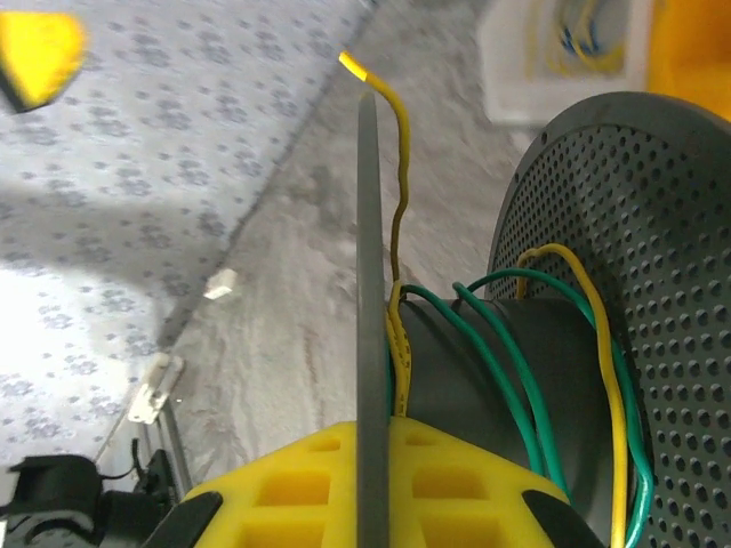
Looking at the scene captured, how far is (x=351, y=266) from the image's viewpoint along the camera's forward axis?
442 mm

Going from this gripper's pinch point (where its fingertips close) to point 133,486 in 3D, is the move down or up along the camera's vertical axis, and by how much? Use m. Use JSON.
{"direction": "down", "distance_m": 0.249}

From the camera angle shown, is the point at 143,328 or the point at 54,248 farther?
the point at 143,328

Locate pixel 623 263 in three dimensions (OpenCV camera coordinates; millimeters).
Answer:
(79, -4, 136)

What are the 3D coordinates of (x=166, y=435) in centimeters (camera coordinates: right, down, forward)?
(-26.6, 21.3, 58.6)

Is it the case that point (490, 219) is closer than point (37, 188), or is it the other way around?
point (490, 219)

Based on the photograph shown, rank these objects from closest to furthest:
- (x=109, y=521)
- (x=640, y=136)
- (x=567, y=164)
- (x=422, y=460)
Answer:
1. (x=422, y=460)
2. (x=640, y=136)
3. (x=567, y=164)
4. (x=109, y=521)

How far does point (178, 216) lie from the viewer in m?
0.704

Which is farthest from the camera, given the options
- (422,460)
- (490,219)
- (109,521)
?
(109,521)

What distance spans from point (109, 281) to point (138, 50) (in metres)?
0.338

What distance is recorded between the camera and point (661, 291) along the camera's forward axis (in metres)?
0.119

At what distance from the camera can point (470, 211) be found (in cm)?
35.5

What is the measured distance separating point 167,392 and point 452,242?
0.488 metres

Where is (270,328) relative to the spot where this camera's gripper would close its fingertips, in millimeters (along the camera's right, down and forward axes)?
(-111, 26, 414)

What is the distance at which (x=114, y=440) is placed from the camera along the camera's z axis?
0.722 metres

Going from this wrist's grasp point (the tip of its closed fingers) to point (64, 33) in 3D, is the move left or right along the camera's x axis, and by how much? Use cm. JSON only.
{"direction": "left", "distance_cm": 19.3}

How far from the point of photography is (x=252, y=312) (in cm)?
55.6

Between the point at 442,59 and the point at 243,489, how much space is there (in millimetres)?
507

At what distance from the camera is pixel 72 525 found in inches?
15.94

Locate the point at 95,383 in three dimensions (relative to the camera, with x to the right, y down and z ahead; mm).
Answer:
(-439, 176, 715)

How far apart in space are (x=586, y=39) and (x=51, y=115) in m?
0.636

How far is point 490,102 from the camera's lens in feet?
1.088

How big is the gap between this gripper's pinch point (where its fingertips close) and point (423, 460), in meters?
0.023

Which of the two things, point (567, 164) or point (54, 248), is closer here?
point (567, 164)

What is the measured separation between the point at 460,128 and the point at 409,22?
10.63 inches

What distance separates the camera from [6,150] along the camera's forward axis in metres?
0.572

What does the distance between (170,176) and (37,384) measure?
0.375m
